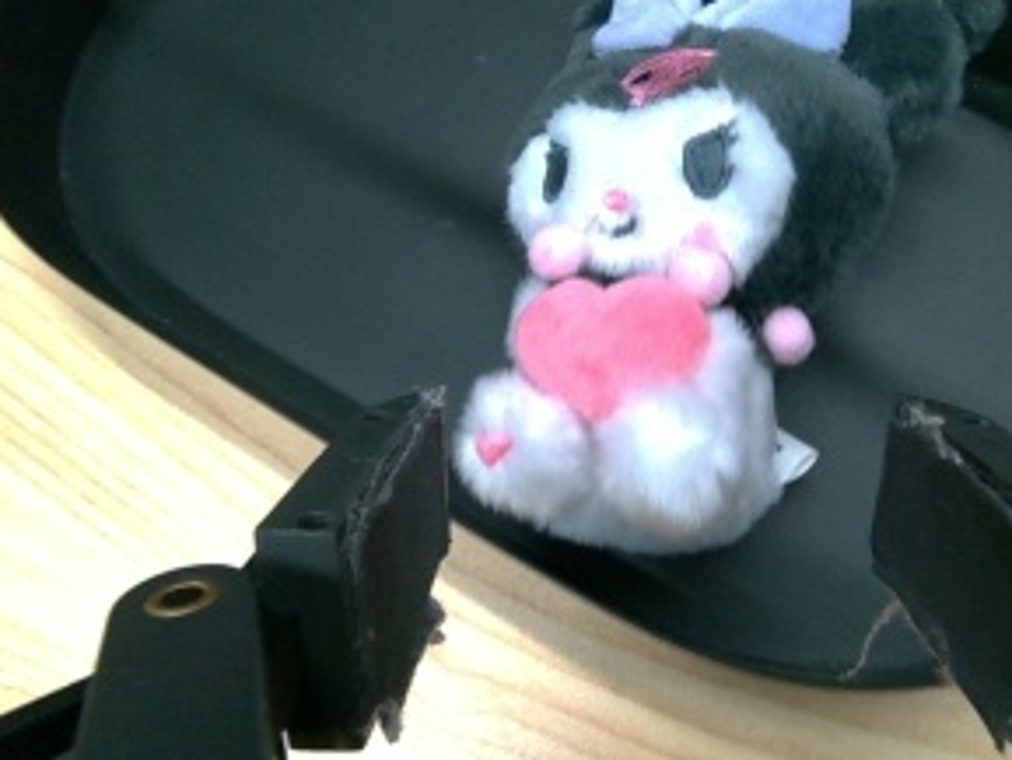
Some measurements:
- is the pink heart less than 0.9cm across
- No
- Does the small plush toy need moving right or left to be centred horizontally in the frame?
- Left
- which way does the small plush toy move in the image to get to the pink heart, up or down?
- Down
